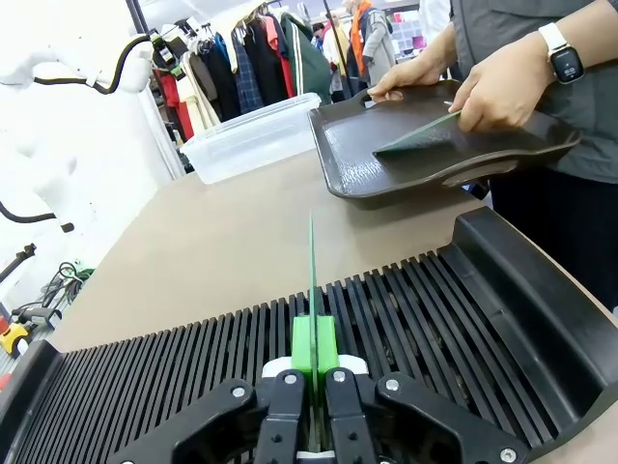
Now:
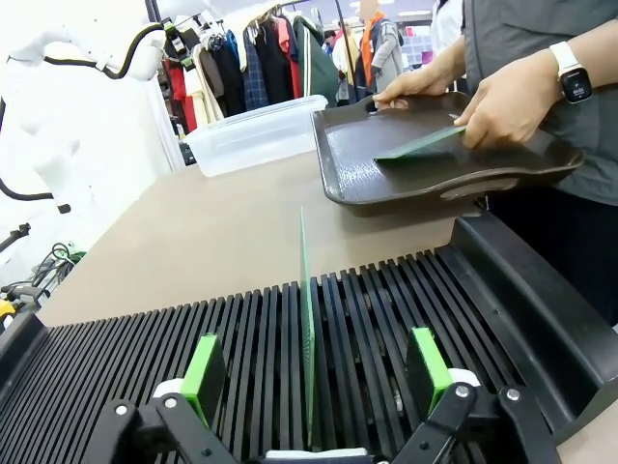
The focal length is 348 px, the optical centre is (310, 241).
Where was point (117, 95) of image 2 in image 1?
[110, 108]
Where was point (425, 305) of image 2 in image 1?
[430, 310]
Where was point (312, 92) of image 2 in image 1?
[305, 88]
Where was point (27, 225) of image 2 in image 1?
[32, 246]
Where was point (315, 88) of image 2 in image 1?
[308, 84]
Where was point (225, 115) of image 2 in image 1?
[220, 118]
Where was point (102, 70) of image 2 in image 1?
[93, 86]
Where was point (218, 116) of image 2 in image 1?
[214, 120]
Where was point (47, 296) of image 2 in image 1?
[59, 316]
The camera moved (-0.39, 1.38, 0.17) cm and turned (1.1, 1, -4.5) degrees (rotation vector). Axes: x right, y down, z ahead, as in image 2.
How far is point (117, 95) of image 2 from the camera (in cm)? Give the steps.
In image 1: (110, 108)
Lens distortion: too large to triangulate
Depth by eye ≈ 162.5 cm
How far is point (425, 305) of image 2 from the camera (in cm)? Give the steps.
In image 1: (430, 310)
Lens distortion: small
Without the rotation = (430, 310) rotated by (-1.1, -1, 4.5) degrees = (418, 326)
Parallax in y = 326 - 305 = 21 px
Pixels from centre = 326 - 241 = 85 px
Depth = (focal length * move down - pixels from centre * move ahead) / parallax = (348 * 1.38 - 85 * 0.17) / 21 = (480.24 - 14.45) / 21 = 465.79 / 21 = 22.2 cm
